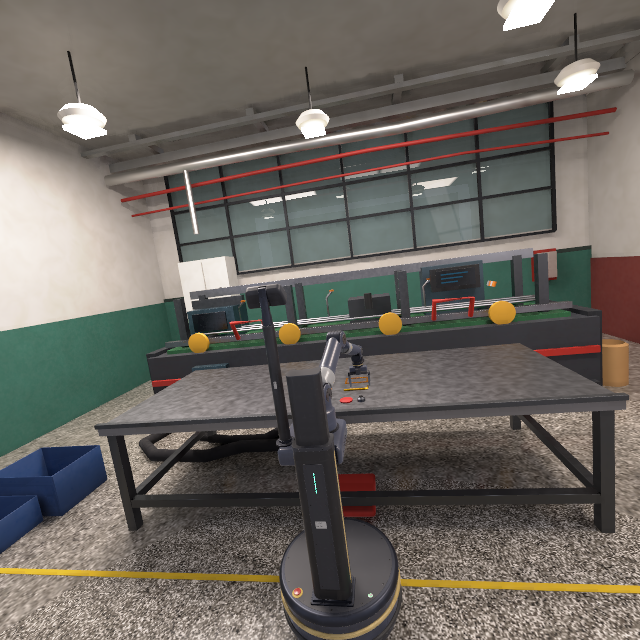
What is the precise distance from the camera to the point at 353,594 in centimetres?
145.2

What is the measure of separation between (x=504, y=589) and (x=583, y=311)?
304.1cm

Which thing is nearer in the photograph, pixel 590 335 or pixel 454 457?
pixel 454 457

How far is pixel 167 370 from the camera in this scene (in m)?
4.295

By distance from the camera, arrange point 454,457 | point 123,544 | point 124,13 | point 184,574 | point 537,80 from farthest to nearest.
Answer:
point 537,80 > point 124,13 > point 454,457 > point 123,544 > point 184,574

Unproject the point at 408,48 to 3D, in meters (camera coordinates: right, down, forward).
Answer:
(1.100, -3.374, 4.153)

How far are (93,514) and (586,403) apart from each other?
351.2cm

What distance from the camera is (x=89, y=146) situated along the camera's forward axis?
18.546 feet

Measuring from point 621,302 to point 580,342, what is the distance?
275.0 centimetres

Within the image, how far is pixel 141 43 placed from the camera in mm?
3498

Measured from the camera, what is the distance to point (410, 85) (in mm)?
4648

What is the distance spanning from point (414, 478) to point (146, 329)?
591.5 cm

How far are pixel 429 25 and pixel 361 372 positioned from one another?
4.151 meters

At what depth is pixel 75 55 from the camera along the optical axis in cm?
354.6

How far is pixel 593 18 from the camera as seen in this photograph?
4.042 m

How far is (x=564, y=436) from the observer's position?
2.878 m

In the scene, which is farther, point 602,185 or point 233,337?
point 602,185

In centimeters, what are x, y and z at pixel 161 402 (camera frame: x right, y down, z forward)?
(-126.4, 65.8, 266.5)

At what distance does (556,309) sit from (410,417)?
2.928 m

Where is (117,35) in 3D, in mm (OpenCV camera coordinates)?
(-2030, -2852, 3351)

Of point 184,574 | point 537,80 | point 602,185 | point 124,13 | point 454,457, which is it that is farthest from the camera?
point 602,185

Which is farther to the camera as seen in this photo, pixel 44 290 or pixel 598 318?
pixel 44 290

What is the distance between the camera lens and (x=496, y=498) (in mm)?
1963
